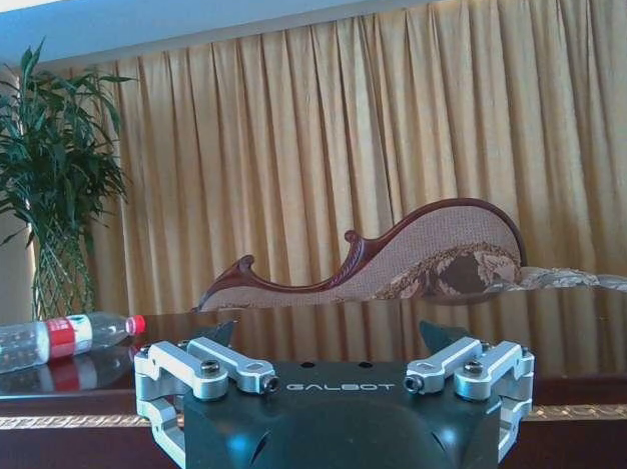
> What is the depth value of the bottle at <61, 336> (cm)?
about 55 cm
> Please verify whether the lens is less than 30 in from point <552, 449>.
yes
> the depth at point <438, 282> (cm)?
about 166 cm
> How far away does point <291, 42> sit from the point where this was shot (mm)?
about 2615 mm
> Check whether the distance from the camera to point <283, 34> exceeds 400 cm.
no
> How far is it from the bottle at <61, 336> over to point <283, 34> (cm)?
about 255 cm
